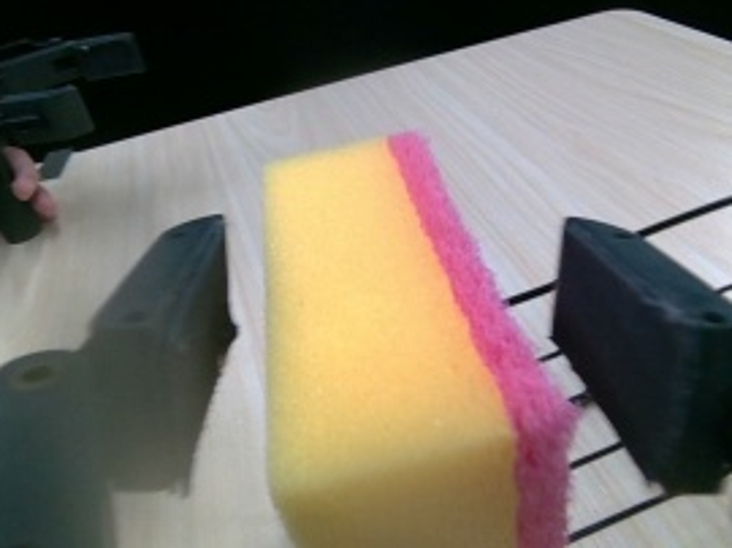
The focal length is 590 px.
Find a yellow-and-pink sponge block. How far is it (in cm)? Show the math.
Pixel: (391, 356)
Edges: (265, 342), (523, 340)
Size in pixels = √((523 - 265)² + (342 - 340)²) = 258 px
Physical size ≈ 3.0 cm
Depth = focal length × physical size / size in pixels = 590 × 3.0 / 258 = 6.9 cm
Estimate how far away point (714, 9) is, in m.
1.038
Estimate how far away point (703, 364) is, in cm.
6.8
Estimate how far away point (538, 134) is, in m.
0.381
